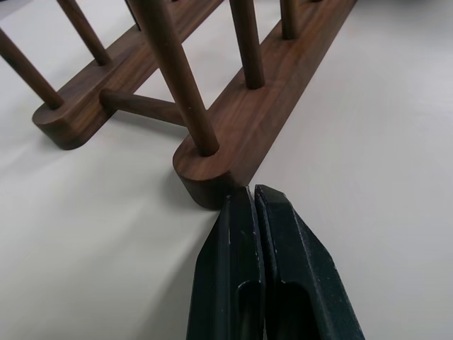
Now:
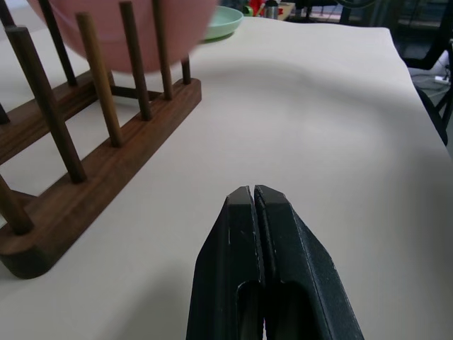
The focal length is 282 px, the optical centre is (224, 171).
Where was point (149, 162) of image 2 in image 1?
[328, 60]
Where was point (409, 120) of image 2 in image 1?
out of view
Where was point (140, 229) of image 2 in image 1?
[347, 151]
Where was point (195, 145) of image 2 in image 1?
[390, 32]
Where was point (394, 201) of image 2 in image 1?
out of view
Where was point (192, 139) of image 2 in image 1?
[382, 23]
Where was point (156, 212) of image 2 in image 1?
[363, 128]
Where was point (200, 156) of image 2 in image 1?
[404, 46]
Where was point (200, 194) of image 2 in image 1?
[425, 100]
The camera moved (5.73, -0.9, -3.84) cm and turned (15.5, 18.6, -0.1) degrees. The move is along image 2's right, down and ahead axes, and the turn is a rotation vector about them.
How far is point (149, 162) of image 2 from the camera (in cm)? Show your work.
Match in image 1: (328, 60)
Lens distortion: small
Without the rotation = (328, 60) rotated by (-15.5, -18.6, 0.1) degrees = (228, 146)
Shift in x = 228 - 149 = 79 px
Pixels from centre = 228 - 224 = 4 px
Depth = (focal length · move right - pixels from centre · move ahead) / shift = (282 · 5.73 - 4 · (-3.84)) / 79 = (1615.86 - (-15.36)) / 79 = 1631.22 / 79 = 20.6 cm
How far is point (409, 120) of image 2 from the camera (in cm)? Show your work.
Match in image 1: out of view, so can't triangulate
Estimated depth ≈ 26.2 cm
